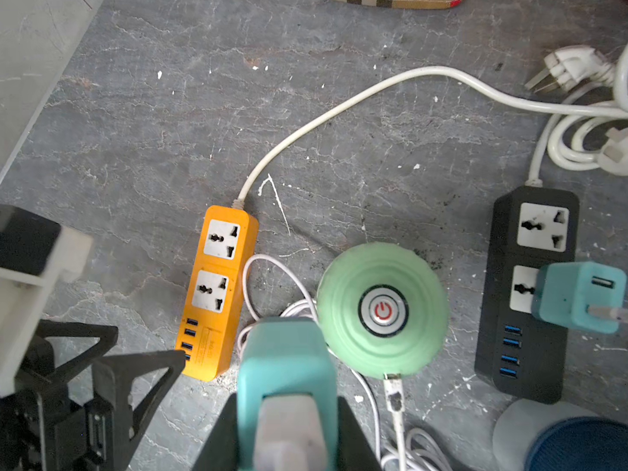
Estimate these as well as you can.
- Imagine looking back at the camera from the far side of the scene. Would the black power strip be on your right or left compared to the mint green grinder?
- left
- Suppose a toy car drives from the teal adapter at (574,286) straight to the photo's right side. Does it have to cross the middle of the photo?
- no
- If the mint green grinder and the black power strip were accidentally swapped, on which side of the mint green grinder would the black power strip then be, right or left?
- left
- Pulling the teal adapter to centre it in the picture: is the leading edge its right or left side?
- left
